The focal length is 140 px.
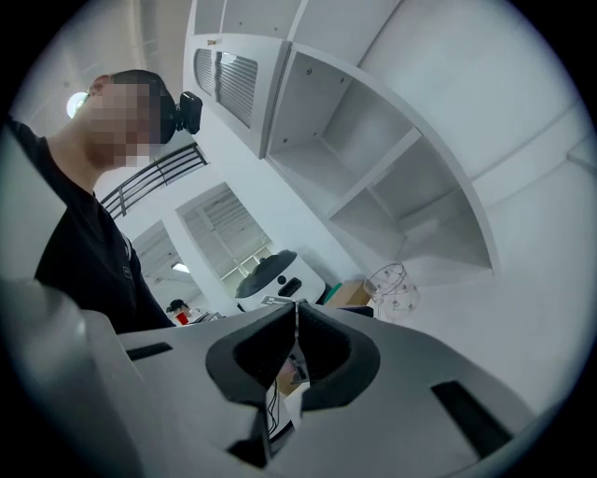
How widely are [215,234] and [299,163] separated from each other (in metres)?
3.18

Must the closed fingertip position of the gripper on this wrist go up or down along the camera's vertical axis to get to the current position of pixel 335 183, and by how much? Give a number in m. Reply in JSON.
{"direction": "up", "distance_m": 0.215}

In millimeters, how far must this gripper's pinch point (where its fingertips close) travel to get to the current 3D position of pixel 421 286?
308

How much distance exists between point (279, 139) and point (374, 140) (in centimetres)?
27.8

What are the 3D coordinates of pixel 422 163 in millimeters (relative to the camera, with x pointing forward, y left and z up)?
(291, -341, 207)

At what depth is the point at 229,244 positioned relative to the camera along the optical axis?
373.4 centimetres

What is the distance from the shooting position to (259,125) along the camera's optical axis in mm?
284

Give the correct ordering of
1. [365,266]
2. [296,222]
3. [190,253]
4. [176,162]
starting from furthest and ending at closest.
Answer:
[176,162] > [190,253] > [296,222] > [365,266]

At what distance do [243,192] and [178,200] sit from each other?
96.9 centimetres

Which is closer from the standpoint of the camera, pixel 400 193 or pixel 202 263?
pixel 400 193

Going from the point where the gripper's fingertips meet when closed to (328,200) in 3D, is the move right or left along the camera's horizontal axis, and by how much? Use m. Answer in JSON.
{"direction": "right", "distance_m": 0.086}

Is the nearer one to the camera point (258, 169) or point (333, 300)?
point (333, 300)

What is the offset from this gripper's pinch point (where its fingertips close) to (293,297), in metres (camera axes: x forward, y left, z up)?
(0.703, 0.028, -0.302)

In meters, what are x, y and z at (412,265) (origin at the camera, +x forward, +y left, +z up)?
(0.309, -0.298, -0.072)

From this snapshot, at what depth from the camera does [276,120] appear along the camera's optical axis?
265 millimetres

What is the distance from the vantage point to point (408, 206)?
1.284 feet

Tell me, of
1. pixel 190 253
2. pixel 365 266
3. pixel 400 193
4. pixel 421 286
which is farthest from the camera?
pixel 190 253

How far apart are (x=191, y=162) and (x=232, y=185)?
1.21m

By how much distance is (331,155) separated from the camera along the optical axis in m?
0.43

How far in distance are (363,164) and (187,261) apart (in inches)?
71.74

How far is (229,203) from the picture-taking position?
8.184 ft

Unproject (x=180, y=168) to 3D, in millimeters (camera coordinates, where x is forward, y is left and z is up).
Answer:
(1829, 2012, 1183)

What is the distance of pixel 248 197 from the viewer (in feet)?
4.82

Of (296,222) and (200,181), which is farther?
(200,181)

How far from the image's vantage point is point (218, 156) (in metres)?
1.42

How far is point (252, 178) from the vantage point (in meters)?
1.14

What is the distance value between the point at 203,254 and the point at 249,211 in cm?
78.3
